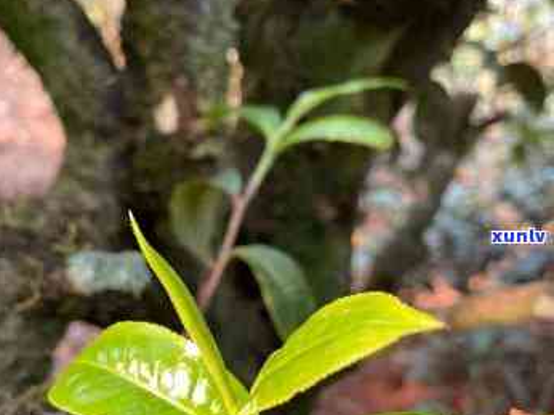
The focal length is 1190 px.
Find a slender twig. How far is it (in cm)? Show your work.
Pixel: (234, 228)
Edges: (200, 308), (271, 143)
Span in pixels = √((271 − 200)² + (308 − 143)²) = 180 px
Actual span ≈ 6.0 cm
Distance = focal length × actual span ÷ span in pixels = 1190 × 6.0 ÷ 180 = 39.7 cm
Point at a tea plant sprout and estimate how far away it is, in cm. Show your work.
Pixel: (277, 143)
Edges: (200, 306), (357, 79)
Span in pixels = √((357 − 200)² + (306 − 79)²) = 276 px
Actual span ≈ 9.1 cm
Distance = focal length × actual span ÷ span in pixels = 1190 × 9.1 ÷ 276 = 39.2 cm
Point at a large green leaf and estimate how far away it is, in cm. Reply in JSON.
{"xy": [332, 346], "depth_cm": 24.8}
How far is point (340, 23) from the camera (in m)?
0.447
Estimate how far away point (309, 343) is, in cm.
25.2
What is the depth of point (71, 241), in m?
0.379
